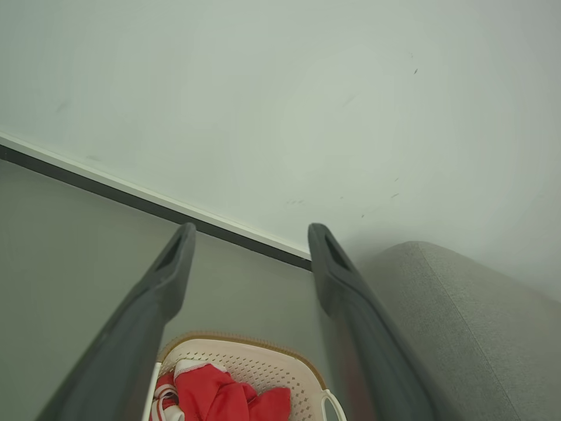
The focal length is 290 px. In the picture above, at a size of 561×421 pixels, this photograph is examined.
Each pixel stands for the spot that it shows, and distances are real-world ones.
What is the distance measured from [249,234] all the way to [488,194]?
646 millimetres

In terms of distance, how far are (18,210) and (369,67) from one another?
30.23 inches

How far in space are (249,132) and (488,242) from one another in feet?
2.640

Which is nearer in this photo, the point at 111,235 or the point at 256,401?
the point at 256,401

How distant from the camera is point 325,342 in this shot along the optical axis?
2.401 ft

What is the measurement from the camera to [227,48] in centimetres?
52.7

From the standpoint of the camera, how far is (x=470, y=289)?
595mm

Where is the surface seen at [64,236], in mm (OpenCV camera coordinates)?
(-454, 54, 546)

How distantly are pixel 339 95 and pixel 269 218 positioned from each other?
345 mm

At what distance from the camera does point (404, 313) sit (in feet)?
1.964

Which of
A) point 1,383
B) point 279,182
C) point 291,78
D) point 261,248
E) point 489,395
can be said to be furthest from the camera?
point 261,248

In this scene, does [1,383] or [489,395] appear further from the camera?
[489,395]

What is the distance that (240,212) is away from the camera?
2.474 feet

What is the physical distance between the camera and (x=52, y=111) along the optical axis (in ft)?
1.778

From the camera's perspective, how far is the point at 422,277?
62.0 cm

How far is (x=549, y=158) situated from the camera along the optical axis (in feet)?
2.455

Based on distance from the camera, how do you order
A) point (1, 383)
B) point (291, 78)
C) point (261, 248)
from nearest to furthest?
point (1, 383) < point (291, 78) < point (261, 248)

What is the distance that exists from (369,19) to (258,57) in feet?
0.679

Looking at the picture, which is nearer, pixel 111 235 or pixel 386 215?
pixel 111 235

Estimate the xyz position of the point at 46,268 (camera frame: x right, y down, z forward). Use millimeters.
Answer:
(-442, 108, 482)

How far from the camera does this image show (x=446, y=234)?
87.6cm

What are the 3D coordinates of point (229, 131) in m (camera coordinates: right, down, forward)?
(-0.111, -0.171, 0.621)

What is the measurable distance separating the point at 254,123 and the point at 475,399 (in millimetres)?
629
